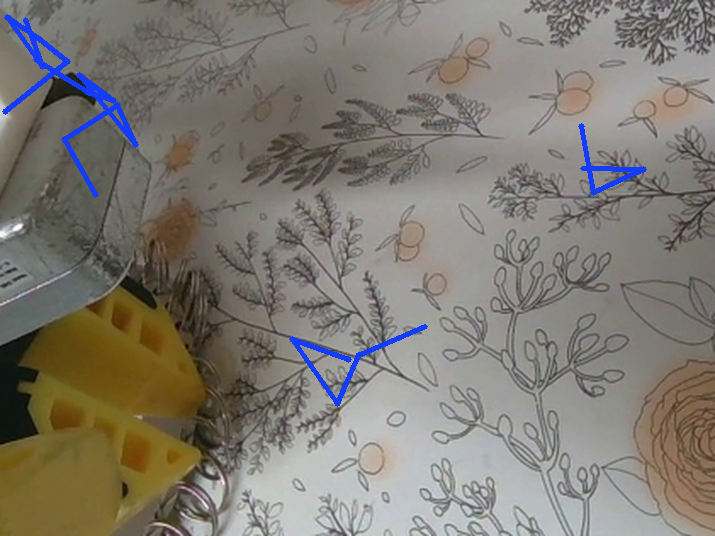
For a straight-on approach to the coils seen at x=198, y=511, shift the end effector 3 inches left and 5 inches down.
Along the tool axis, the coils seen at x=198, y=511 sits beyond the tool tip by 3 inches.
